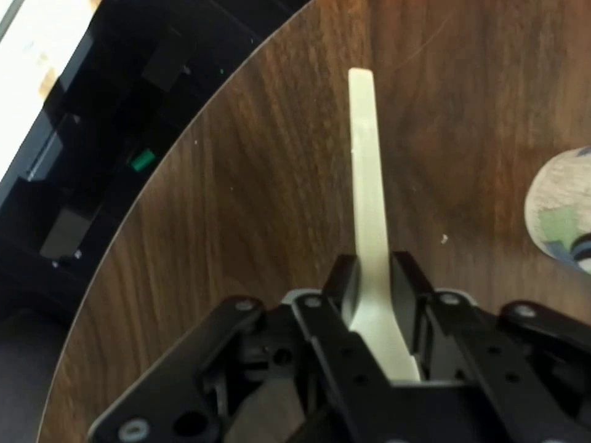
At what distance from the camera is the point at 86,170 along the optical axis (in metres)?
1.22

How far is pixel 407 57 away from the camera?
218mm

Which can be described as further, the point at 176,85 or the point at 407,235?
the point at 176,85

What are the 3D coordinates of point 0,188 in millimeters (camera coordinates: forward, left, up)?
(451, 296, 33)

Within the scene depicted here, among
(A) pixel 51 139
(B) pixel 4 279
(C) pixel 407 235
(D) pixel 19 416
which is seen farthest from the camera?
(B) pixel 4 279

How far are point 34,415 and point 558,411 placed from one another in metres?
1.05

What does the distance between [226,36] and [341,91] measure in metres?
1.15

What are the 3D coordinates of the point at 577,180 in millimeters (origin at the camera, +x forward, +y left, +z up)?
(210, -130, 19)

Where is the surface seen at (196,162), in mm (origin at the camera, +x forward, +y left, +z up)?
(206, 45, 27)

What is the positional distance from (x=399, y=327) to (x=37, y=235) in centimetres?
129.1

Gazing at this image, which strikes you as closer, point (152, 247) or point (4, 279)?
point (152, 247)

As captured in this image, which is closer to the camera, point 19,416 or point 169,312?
point 169,312

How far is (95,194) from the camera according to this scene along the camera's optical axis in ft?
4.03

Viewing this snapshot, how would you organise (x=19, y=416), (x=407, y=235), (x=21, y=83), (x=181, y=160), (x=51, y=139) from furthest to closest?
(x=19, y=416)
(x=51, y=139)
(x=21, y=83)
(x=407, y=235)
(x=181, y=160)

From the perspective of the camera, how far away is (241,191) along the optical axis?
0.21m

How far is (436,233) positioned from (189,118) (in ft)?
3.72

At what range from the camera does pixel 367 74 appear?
0.21m

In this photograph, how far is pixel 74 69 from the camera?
18.85 inches

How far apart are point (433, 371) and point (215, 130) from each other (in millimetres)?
139

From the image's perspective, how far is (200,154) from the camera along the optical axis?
206 millimetres

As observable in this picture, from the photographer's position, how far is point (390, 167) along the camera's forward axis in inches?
8.82

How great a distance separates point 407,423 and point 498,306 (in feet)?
0.65

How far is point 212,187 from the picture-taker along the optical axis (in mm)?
209
